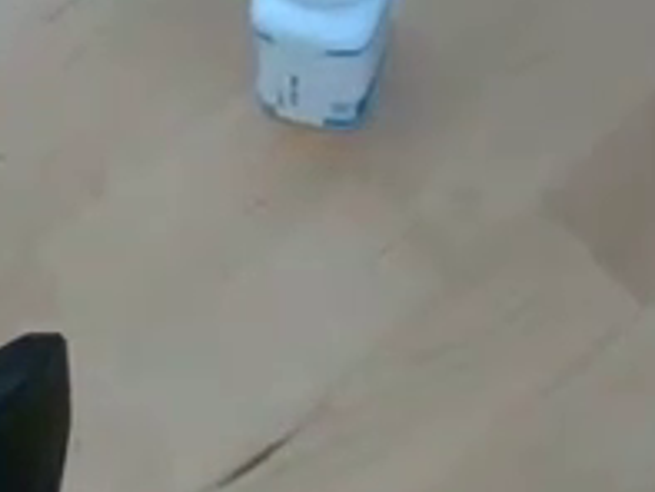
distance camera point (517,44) about 37.2cm
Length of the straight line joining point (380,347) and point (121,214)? about 9.4cm
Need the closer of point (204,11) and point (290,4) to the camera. point (290,4)
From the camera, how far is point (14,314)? about 33.7cm
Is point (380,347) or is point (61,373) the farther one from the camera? point (380,347)
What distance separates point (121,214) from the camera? about 34.9cm
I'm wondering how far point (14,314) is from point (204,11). about 12.3cm
